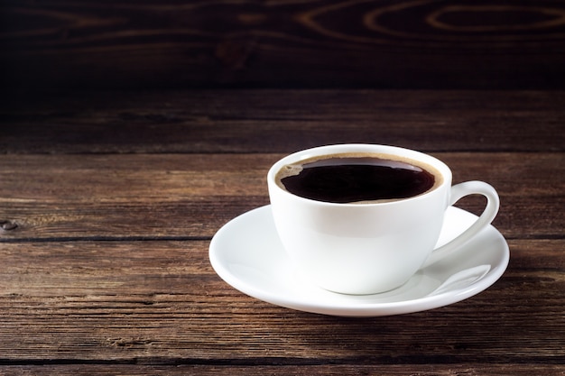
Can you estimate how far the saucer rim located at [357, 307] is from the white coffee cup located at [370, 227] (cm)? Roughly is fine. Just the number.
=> 5
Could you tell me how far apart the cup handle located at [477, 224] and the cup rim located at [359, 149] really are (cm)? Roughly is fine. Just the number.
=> 8
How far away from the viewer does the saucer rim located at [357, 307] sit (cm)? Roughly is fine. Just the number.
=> 50
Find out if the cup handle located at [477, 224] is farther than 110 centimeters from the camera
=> no
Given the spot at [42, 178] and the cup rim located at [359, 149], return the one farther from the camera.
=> spot at [42, 178]
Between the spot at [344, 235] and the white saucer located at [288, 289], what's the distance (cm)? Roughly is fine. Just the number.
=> 4
